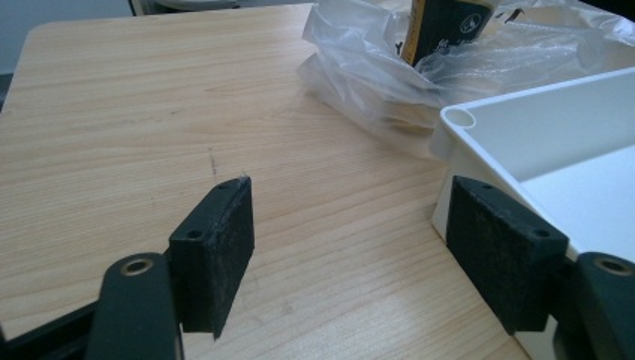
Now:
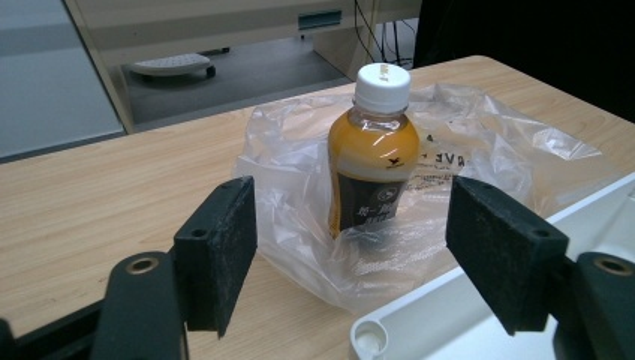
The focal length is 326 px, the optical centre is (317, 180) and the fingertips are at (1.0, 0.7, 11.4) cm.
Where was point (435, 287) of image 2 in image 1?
[528, 93]
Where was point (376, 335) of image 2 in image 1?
[465, 117]
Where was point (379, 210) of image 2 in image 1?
[458, 44]
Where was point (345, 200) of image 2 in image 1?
[425, 29]
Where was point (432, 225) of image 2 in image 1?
[518, 51]
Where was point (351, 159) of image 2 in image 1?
out of view
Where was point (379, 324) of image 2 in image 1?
[467, 112]
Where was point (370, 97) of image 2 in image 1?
out of view
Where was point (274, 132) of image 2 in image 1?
out of view
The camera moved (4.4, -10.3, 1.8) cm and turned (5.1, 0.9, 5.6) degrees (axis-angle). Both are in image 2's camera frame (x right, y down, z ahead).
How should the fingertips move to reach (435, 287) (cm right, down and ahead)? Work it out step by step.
Match in image 1: (528, 93)
Lens distortion: small
Without the rotation = (528, 93) rotated by (-5.1, -0.9, -5.6) degrees = (509, 105)
Shift in y = 105 − 287 = -182 px
Pixels from centre = 105 − 180 = -75 px
Depth = (focal length × move down − pixels from centre × move ahead) ÷ shift = (326 × (-10.3) − (-75) × 1.8) ÷ (-182) = (-3357.8 − (-135)) ÷ (-182) = -3222.8 ÷ (-182) = 17.7 cm
Right of the camera = (x − centre x) × depth ÷ focal length = (435 − 317) × 17.7 ÷ 326 = 6.4 cm
Down from the camera = (y − centre y) × depth ÷ focal length = (287 − 180) × 17.7 ÷ 326 = 5.8 cm
Offset = (right, down, depth) − fingertips = (6.4, 5.8, 17.7) − (1.0, 0.7, 11.4) = (5.4, 5.1, 6.3) cm
Between the fingers? no
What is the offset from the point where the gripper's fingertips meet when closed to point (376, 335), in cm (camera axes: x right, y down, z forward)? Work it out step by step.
Match in image 1: (465, 117)
Lens distortion: small
Without the rotation = (465, 117) rotated by (-5.1, -0.9, -5.6) degrees = (451, 133)
Shift in y = 133 − 335 = -202 px
Pixels from centre = 133 − 180 = -47 px
Depth = (focal length × move down − pixels from centre × move ahead) ÷ shift = (326 × (-10.3) − (-47) × 1.8) ÷ (-202) = (-3357.8 − (-84.6)) ÷ (-202) = -3273.2 ÷ (-202) = 16.2 cm
Right of the camera = (x − centre x) × depth ÷ focal length = (376 − 317) × 16.2 ÷ 326 = 2.9 cm
Down from the camera = (y − centre y) × depth ÷ focal length = (335 − 180) × 16.2 ÷ 326 = 7.7 cm
Offset = (right, down, depth) − fingertips = (2.9, 7.7, 16.2) − (1.0, 0.7, 11.4) = (1.9, 7.0, 4.8) cm
Between the fingers? no
